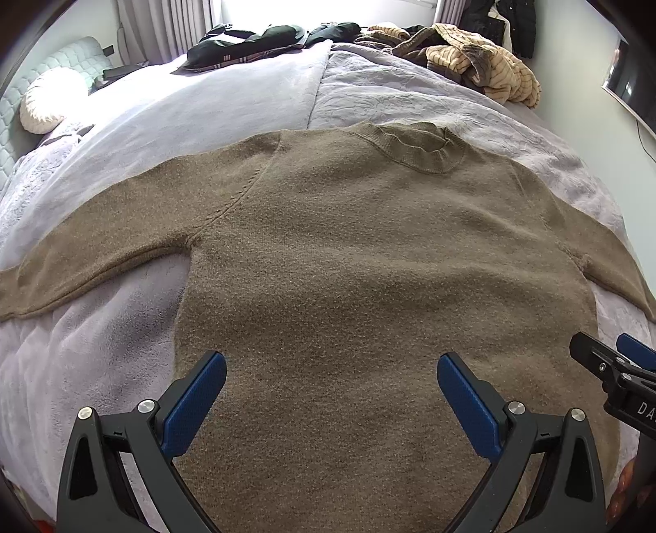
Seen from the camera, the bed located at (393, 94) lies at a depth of 323 mm.
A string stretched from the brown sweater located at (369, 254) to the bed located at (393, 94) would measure 325 mm.
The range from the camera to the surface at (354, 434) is 126 mm.
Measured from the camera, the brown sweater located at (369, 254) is 184 mm away.
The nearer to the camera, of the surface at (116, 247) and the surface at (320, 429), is the surface at (320, 429).
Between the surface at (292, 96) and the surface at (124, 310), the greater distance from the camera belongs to the surface at (292, 96).
